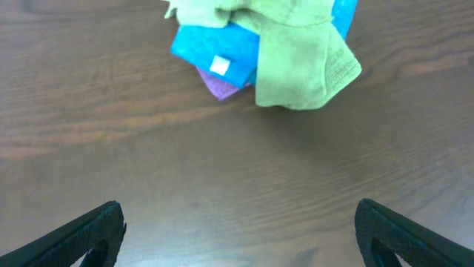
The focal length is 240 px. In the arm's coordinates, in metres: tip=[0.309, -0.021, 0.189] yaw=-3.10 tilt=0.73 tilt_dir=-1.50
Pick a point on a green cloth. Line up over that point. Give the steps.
Green cloth: at (297, 55)
Going straight down, the gripper lands at: (239, 211)
Error right in the image ~ 0.069 m
Error up in the image ~ 0.177 m
Image right, in the arm's axes = (cos(yaw), sin(yaw)) = (cos(-3.10), sin(-3.10)) = (-0.999, -0.042)
Image up, in the arm's axes = (-sin(yaw), cos(yaw)) = (0.042, -0.999)
Move = error right * image right + error up * image up = 0.069 * (-0.999, -0.042) + 0.177 * (0.042, -0.999) = (-0.061, -0.180) m
New position = tip + move = (0.309, -0.021) + (-0.061, -0.180) = (0.248, -0.201) m
Distance to move = sqrt((-0.061)**2 + (-0.180)**2) = 0.190 m
Already lined up (within 0.02 m)? 0.190 >= 0.02, so no
